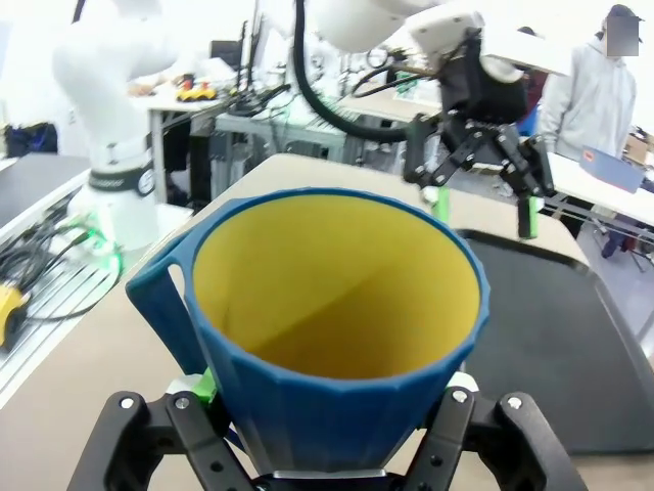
1. Tell me how far it is between pixel (173,341) and pixel (464,369).
[a] 72 cm [b] 25 cm [c] 43 cm
b
2. distance from camera to pixel (334,137)?
[a] 96 cm [b] 154 cm
b
3. How much distance separates the camera from pixel (464,369)?
[a] 52 cm [b] 29 cm [c] 16 cm
b
4. Find which of pixel (296,100) and pixel (300,330) lies farther from the camera.
[a] pixel (296,100) [b] pixel (300,330)
a
5. I'd like to know which is nearer the camera: pixel (53,134) or pixel (144,218).
[a] pixel (144,218) [b] pixel (53,134)
a
6. Estimate depth: pixel (173,341).
[a] 19 cm [b] 12 cm
b
